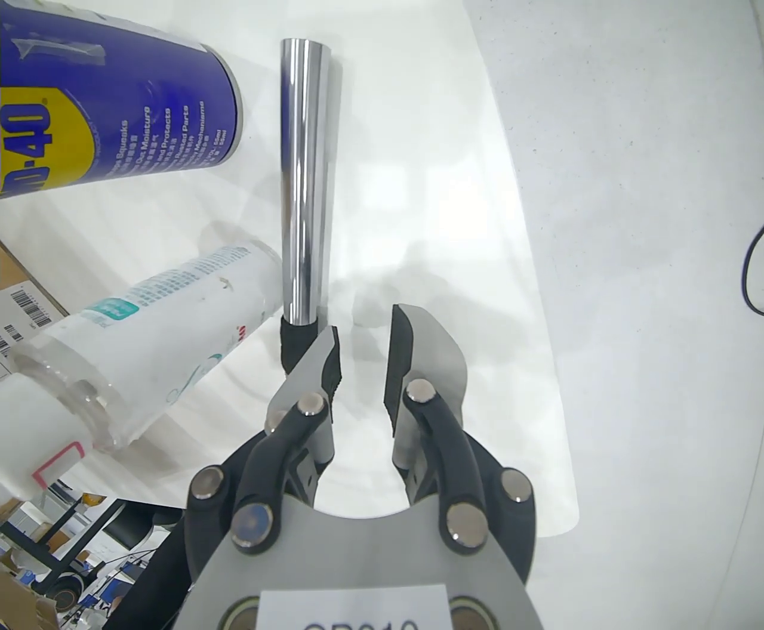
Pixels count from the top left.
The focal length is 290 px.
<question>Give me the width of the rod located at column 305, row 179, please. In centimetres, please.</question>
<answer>Looks like 1.7 centimetres.</answer>
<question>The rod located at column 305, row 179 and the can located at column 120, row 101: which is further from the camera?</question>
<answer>The rod, I'd say.</answer>
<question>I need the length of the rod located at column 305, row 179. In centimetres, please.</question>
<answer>10.8 centimetres, roughly.</answer>
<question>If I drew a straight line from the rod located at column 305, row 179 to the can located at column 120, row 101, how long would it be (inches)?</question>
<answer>About 2.2 inches apart.</answer>
